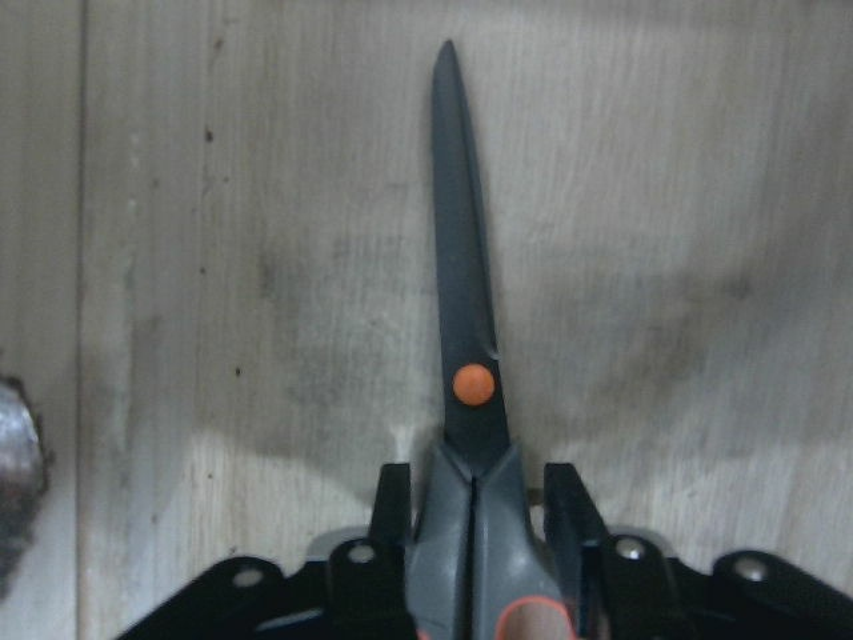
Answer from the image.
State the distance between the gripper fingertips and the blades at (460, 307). around 64 millimeters
